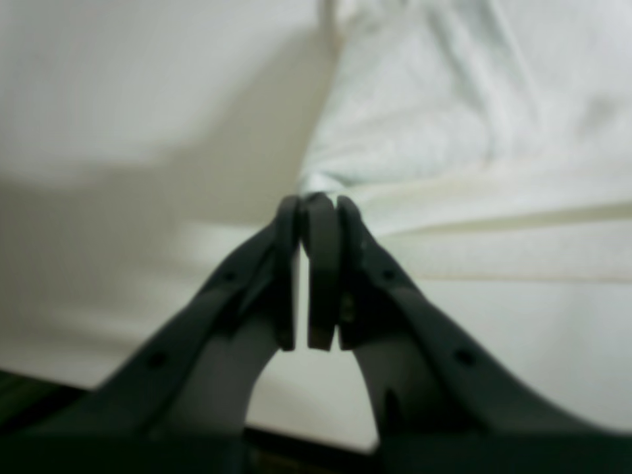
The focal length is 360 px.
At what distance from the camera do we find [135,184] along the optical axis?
0.199 metres

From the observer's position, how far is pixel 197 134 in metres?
0.188

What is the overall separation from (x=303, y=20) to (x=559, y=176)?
137 mm

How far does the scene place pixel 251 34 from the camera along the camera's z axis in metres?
0.177

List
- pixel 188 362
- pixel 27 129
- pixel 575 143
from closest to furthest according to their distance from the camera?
pixel 188 362 < pixel 575 143 < pixel 27 129

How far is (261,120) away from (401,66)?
71 mm

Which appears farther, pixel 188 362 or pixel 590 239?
pixel 590 239

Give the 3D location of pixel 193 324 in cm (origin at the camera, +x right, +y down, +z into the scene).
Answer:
(-2.4, 1.7, 6.9)

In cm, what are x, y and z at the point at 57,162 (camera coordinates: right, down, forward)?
(-15.4, -4.4, 21.1)

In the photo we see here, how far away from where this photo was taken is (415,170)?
6.48 inches

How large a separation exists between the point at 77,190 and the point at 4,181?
59 millimetres

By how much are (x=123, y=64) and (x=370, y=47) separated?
0.133m

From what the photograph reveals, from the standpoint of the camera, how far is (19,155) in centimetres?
21.8

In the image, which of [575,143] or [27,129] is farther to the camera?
[27,129]

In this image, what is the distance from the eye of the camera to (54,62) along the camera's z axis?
0.665ft

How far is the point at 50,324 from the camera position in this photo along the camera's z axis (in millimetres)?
228

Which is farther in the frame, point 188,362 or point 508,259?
point 508,259

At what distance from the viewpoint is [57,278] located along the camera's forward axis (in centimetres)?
22.2

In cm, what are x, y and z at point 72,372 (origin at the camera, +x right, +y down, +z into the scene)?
(-15.7, 8.8, 22.8)

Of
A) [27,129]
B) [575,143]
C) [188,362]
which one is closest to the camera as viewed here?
[188,362]

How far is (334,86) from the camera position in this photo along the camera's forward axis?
168mm

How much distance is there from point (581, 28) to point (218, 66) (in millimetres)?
163

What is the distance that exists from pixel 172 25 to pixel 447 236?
0.575 feet
